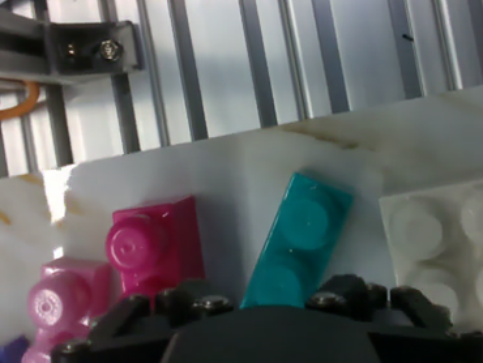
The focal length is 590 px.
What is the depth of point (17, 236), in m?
0.338
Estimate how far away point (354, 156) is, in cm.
31.4
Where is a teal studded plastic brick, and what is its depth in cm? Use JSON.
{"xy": [308, 223], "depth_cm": 26.0}
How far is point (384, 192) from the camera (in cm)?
31.1
